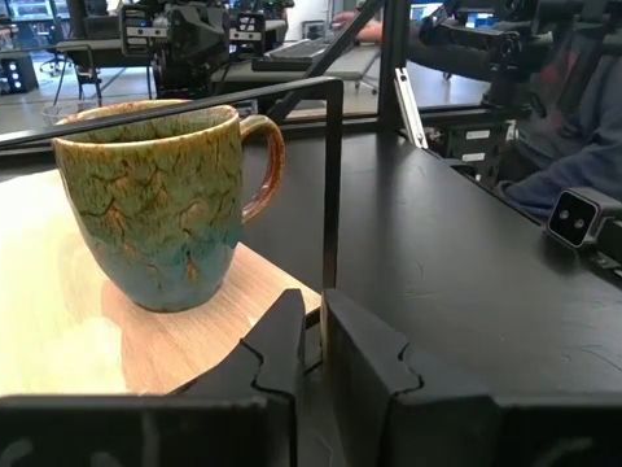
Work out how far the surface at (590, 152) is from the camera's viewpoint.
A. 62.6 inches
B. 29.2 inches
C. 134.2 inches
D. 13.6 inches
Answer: B
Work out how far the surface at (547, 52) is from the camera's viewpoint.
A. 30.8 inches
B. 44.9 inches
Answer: A
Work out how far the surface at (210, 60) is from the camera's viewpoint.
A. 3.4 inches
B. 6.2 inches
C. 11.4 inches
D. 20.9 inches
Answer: D
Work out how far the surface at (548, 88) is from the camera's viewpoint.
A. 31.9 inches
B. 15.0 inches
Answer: A
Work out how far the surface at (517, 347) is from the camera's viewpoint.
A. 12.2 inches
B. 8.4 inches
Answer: A
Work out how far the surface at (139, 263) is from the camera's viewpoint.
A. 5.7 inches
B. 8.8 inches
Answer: B
